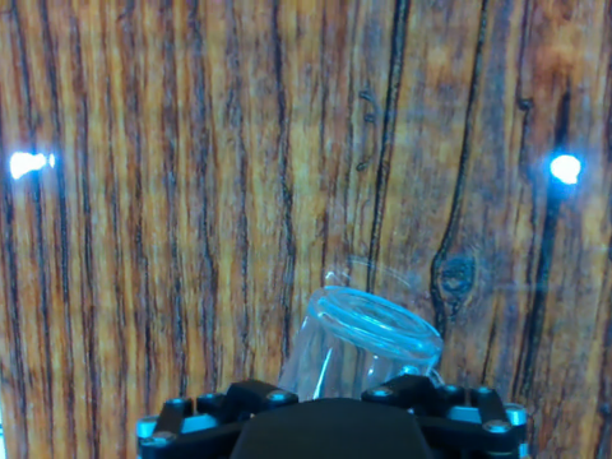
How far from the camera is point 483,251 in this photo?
1.072 feet

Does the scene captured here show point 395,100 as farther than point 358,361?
No

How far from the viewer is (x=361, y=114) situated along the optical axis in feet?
1.052

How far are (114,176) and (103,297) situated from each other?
2.94 inches

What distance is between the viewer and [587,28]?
0.985 feet

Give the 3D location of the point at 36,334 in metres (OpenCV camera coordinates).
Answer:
(-0.167, 0.066, 0.368)

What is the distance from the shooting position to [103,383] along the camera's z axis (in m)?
0.369

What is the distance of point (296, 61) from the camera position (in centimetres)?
31.9

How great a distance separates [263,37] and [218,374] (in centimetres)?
20.1

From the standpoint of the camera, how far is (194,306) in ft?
1.156

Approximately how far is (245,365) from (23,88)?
206mm

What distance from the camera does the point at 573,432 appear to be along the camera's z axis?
1.114 feet

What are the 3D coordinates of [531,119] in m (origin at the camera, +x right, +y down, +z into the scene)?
(0.123, -0.060, 0.311)

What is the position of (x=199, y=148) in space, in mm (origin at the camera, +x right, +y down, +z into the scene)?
(-61, -46, 334)

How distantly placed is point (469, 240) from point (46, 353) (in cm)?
26.9

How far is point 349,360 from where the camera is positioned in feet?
1.124

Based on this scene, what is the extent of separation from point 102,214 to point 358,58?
17.5cm

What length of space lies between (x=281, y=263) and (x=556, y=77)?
0.184 m

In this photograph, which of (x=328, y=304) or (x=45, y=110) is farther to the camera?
(x=45, y=110)

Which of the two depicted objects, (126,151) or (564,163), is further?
(126,151)

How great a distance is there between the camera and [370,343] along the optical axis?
27.6 cm

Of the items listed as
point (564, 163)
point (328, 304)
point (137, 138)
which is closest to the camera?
point (328, 304)

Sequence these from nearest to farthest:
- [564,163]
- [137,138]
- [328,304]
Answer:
[328,304]
[564,163]
[137,138]
